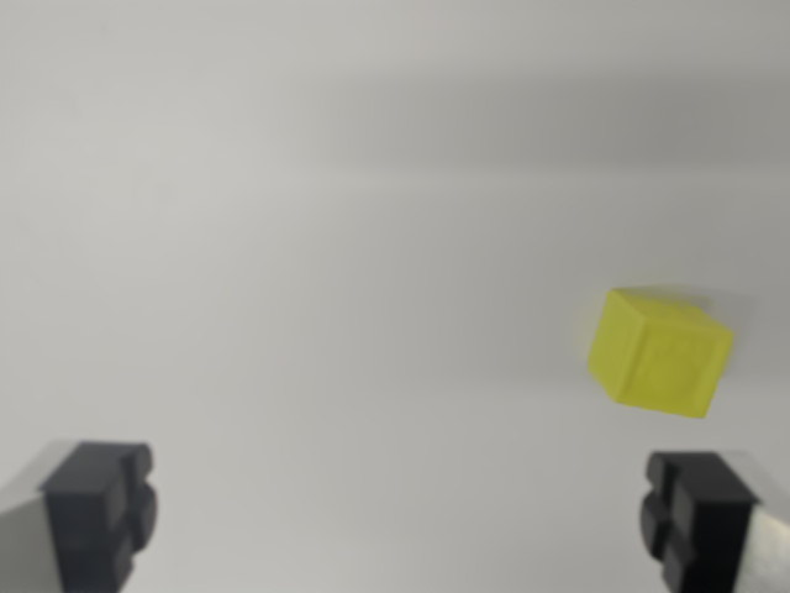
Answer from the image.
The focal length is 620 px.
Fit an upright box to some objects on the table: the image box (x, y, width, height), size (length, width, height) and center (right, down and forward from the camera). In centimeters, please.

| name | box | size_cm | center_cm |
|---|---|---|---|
| yellow cube | [589, 289, 144, 129] | [5.8, 5.7, 5.5] | [15.4, 3.1, 37.5] |

